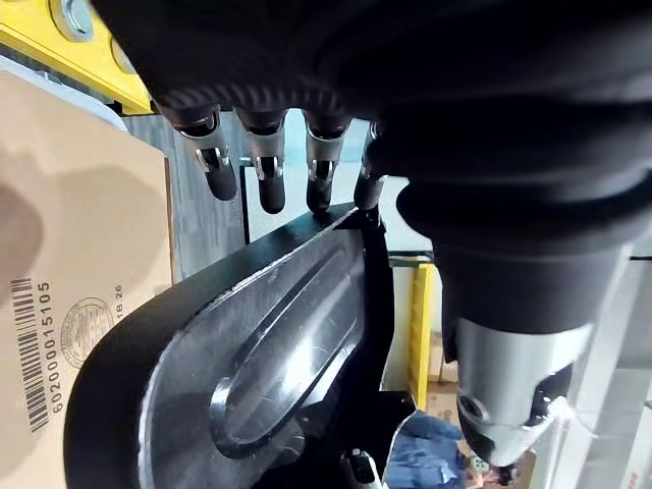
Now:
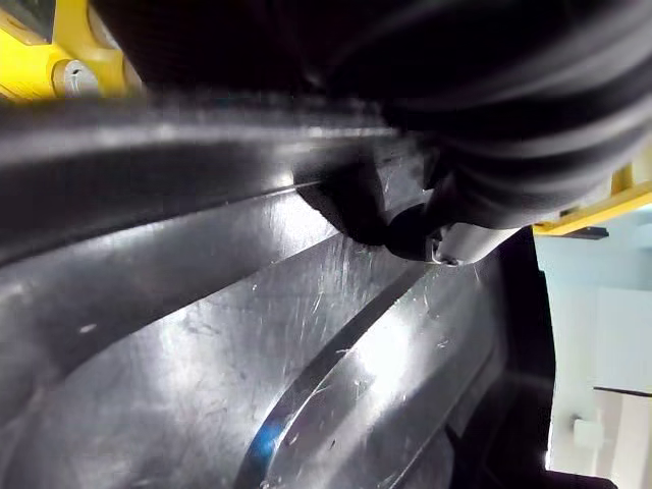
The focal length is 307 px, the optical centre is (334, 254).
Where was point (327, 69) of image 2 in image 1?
moved
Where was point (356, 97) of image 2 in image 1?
moved
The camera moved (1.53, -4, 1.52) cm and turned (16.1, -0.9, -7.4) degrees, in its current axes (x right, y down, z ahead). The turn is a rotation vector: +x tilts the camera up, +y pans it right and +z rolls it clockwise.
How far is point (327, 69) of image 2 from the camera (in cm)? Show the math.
In image 1: it moved, so can't triangulate
Depth by eye ≈ 6.1 cm
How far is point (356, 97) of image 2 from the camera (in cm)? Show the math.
In image 1: it moved, so can't triangulate
Depth by eye ≈ 6.6 cm
